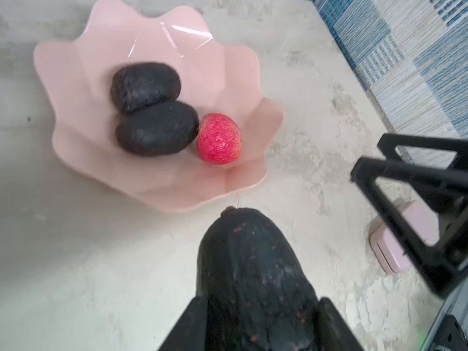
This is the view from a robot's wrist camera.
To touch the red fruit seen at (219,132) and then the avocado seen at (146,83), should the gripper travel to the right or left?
Left

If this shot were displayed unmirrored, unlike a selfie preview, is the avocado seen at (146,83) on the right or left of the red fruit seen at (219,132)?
Left

